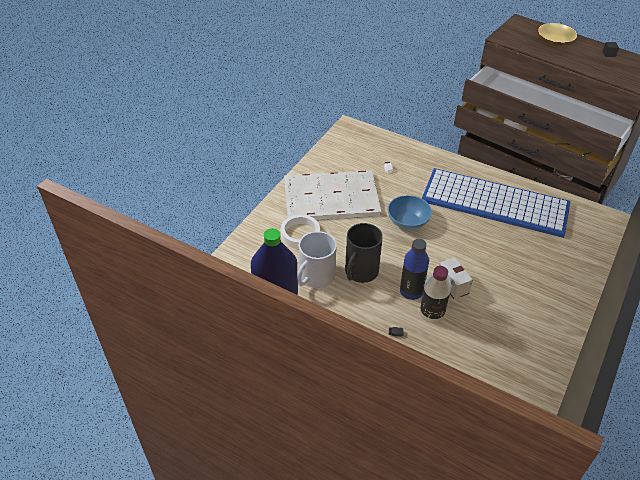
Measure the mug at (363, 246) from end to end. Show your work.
Physical span ~ 13.4 cm
Endpoints: (359, 282), (366, 223)
Span in pixels = sqrt((366 - 359)**2 + (282 - 223)**2) = 59 px
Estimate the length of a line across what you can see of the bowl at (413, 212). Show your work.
Physical span ~ 10.6 cm
Endpoints: (388, 212), (431, 212)
Span in pixels = 431 - 388 = 43 px
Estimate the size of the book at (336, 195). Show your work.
Physical span ~ 23.0 cm
Endpoints: (286, 198), (376, 193)
Span in pixels = sqrt((376 - 286)**2 + (198 - 193)**2) = 90 px
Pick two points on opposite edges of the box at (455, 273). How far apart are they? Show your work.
Physical span ~ 8.7 cm
Endpoints: (450, 259), (464, 295)
Span in pixels = sqrt((464 - 450)**2 + (295 - 259)**2) = 39 px
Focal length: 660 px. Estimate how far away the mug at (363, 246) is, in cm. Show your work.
Depth = focal length * physical span / span in pixels = 660 * 13.4 / 59 = 149.9 cm
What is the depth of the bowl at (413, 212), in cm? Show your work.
Depth = focal length * physical span / span in pixels = 660 * 10.6 / 43 = 162.7 cm
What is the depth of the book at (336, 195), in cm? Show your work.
Depth = focal length * physical span / span in pixels = 660 * 23.0 / 90 = 168.7 cm
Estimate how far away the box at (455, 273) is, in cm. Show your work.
Depth = focal length * physical span / span in pixels = 660 * 8.7 / 39 = 147.2 cm
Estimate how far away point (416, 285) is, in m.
1.449
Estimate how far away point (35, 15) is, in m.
3.852
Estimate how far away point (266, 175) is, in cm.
289.3
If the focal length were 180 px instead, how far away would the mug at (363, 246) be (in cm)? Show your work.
Depth = focal length * physical span / span in pixels = 180 * 13.4 / 59 = 40.9 cm
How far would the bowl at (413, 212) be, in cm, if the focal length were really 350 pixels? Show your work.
Depth = focal length * physical span / span in pixels = 350 * 10.6 / 43 = 86.3 cm
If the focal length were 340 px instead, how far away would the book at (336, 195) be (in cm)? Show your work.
Depth = focal length * physical span / span in pixels = 340 * 23.0 / 90 = 86.9 cm
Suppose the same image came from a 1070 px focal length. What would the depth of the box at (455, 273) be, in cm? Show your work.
Depth = focal length * physical span / span in pixels = 1070 * 8.7 / 39 = 238.7 cm
